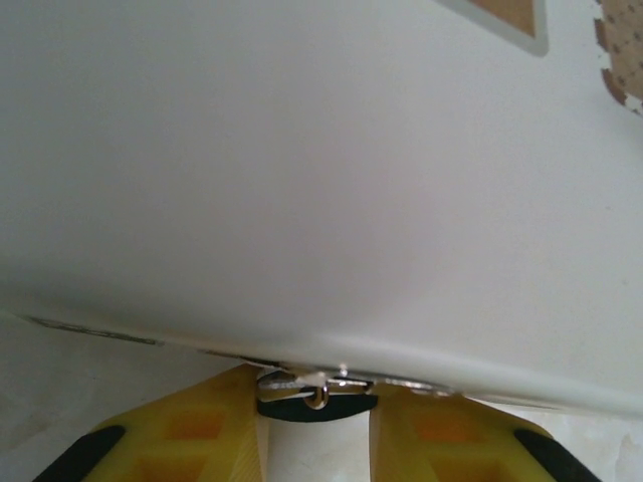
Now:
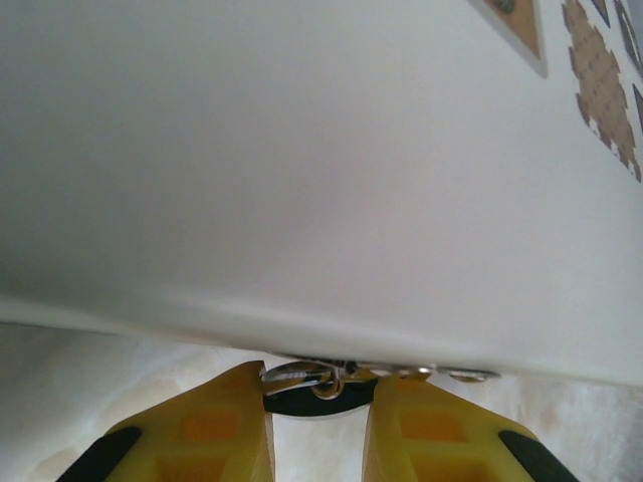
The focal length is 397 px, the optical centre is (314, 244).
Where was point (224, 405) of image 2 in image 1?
on the gripper
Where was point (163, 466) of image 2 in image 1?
on the gripper
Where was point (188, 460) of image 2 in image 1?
on the gripper
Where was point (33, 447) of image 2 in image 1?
out of view
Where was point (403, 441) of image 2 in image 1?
on the gripper
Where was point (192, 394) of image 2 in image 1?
on the gripper
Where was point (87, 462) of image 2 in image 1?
on the gripper
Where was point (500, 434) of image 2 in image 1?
on the gripper
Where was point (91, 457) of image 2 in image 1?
on the gripper
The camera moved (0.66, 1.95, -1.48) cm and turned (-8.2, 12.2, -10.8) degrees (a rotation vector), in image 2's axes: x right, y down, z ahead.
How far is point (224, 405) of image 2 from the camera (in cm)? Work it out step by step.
Match in image 1: it moves with the camera, so can't triangulate
Depth by eye ≈ 7.2 cm
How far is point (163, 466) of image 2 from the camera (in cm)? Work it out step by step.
Match in image 1: it moves with the camera, so can't triangulate
Depth by eye ≈ 5.9 cm
